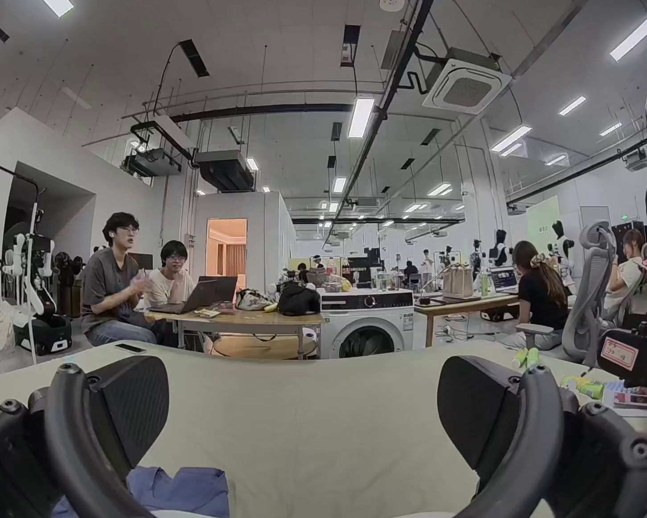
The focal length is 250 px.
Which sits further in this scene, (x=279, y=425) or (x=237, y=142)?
(x=237, y=142)

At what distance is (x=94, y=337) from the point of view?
3.456 feet

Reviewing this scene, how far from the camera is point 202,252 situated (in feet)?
19.809

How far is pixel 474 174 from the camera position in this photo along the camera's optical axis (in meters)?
5.940

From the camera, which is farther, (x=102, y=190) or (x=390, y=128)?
(x=390, y=128)

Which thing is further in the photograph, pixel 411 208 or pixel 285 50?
pixel 411 208

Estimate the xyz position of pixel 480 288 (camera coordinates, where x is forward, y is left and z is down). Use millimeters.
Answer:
(1706, -1192, 242)

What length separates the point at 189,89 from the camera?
4534 mm

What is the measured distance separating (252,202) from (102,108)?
5193 millimetres

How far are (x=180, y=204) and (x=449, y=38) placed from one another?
6929mm

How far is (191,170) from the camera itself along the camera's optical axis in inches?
225.87

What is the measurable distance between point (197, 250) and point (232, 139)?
12.004ft

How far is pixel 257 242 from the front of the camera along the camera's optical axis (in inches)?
246.56

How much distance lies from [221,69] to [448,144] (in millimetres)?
5933

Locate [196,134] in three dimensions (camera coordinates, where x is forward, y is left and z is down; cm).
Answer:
(526.0, 313.7, -307.8)

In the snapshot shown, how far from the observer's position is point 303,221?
8708 mm

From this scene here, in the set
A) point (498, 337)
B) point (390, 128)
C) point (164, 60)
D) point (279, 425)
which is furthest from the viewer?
point (390, 128)

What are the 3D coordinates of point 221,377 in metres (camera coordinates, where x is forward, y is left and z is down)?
(0.848, 0.372, 0.457)

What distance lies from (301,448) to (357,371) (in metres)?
0.545

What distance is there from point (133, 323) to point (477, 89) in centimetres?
432.2

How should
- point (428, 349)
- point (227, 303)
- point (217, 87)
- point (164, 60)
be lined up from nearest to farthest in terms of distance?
point (428, 349), point (227, 303), point (164, 60), point (217, 87)

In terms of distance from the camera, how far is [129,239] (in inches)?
50.77

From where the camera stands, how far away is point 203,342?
1.662 meters
